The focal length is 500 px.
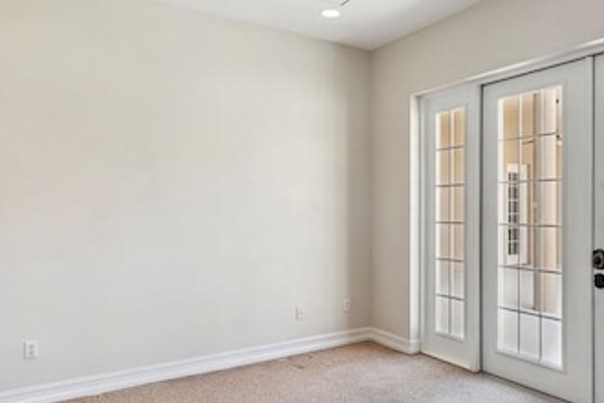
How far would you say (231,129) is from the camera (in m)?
4.28

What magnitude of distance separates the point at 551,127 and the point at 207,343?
3.10 metres

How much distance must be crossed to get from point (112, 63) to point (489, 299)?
3354 mm

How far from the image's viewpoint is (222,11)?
415 centimetres

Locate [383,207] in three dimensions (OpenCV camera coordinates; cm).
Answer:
(81, 7, 485)

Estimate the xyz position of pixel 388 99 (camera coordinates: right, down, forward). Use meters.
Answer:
(0.85, -0.97, 4.79)

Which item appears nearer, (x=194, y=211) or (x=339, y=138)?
(x=194, y=211)

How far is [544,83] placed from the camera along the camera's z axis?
3.42 metres

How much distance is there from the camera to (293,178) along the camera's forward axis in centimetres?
459

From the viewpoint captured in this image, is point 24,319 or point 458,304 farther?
point 458,304

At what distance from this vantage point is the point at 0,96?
3457 millimetres

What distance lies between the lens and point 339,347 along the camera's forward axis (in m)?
4.71

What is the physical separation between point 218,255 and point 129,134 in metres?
1.16

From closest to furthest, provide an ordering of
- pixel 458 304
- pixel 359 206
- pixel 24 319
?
1. pixel 24 319
2. pixel 458 304
3. pixel 359 206

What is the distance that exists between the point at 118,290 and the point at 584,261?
3263 millimetres

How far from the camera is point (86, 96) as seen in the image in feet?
12.2

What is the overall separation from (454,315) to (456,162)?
52.0 inches

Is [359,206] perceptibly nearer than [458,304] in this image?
No

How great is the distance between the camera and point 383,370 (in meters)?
4.01

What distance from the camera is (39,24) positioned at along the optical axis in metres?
3.58

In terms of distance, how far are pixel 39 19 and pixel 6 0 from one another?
0.20 m

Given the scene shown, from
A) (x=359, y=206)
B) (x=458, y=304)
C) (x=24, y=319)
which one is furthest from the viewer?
(x=359, y=206)

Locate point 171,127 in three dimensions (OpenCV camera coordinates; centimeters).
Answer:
(-99, -57, 402)
